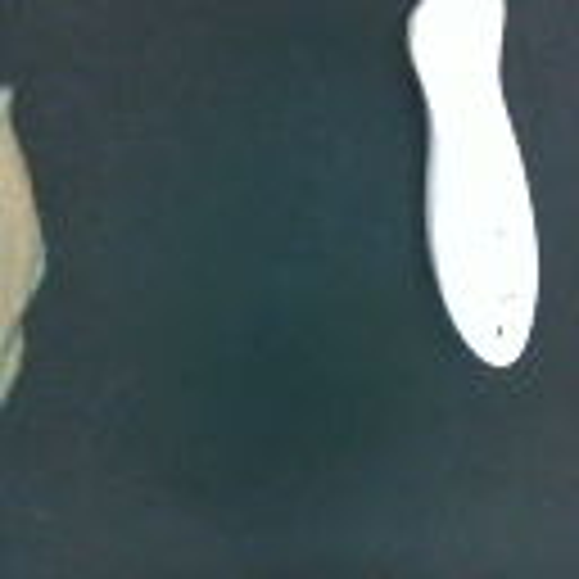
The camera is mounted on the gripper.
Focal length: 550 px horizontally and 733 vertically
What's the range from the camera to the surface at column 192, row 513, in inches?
approx. 9.2in
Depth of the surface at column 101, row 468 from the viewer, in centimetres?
approx. 22.2cm
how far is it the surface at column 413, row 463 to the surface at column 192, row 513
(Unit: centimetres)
approx. 9.4cm
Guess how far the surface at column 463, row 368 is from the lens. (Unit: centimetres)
approx. 21.2cm
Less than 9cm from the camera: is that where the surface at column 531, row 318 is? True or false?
false
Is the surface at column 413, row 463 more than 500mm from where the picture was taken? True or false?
false
